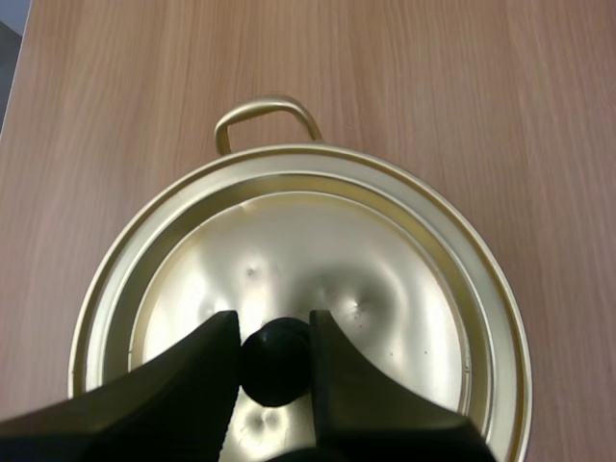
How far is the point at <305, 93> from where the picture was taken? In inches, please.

11 inches

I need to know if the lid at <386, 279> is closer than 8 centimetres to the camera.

no

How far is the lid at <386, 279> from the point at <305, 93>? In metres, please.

0.19 metres

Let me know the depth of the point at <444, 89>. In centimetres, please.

26 centimetres

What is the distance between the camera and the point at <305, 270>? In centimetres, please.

15 centimetres

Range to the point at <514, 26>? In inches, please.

11 inches

